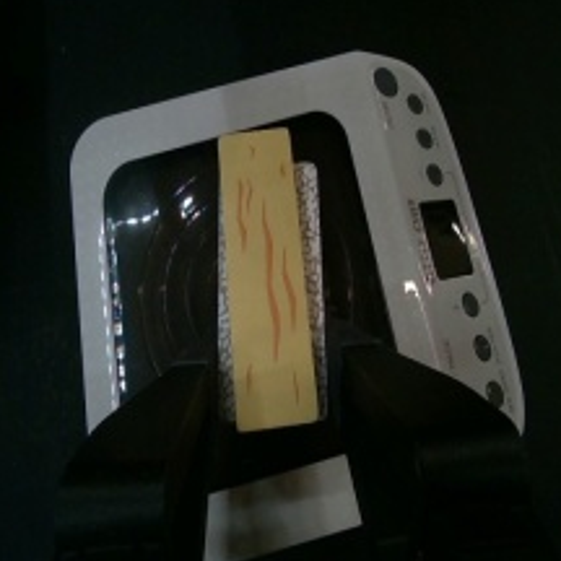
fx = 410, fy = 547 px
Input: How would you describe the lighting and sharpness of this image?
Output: Dim and slightly blurry
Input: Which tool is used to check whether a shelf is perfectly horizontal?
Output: A spirit level
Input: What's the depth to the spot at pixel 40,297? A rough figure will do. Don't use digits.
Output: Seven inches.
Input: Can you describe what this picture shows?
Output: Two black gripper fingers are near a yellow strip with reddish-orange streaks, over a white-framed appliance with a dark glossy top, round buttons and a small display.
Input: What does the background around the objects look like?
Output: It is a plain, very dark, almost black background.
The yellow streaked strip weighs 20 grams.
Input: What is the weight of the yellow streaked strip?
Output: 20 grams
